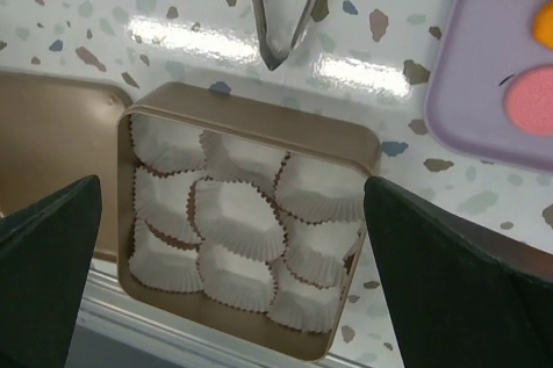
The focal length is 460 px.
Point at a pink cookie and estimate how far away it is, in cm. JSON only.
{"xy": [550, 98], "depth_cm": 27.2}
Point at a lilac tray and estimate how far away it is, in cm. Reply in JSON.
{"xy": [488, 45], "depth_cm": 27.6}
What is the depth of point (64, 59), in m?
0.386
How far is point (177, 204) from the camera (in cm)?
38.5
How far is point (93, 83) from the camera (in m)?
0.386
